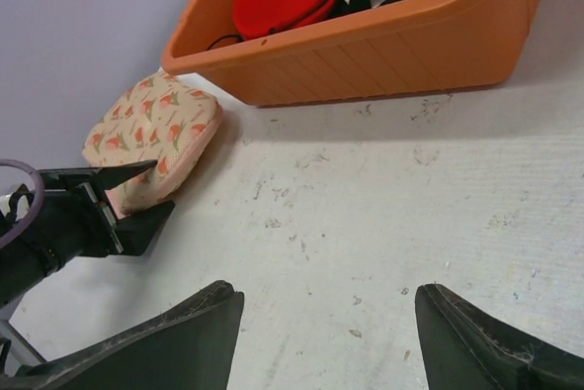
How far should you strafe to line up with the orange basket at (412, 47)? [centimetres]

5.7 centimetres right

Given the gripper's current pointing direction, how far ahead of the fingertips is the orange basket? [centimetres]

20.6 centimetres

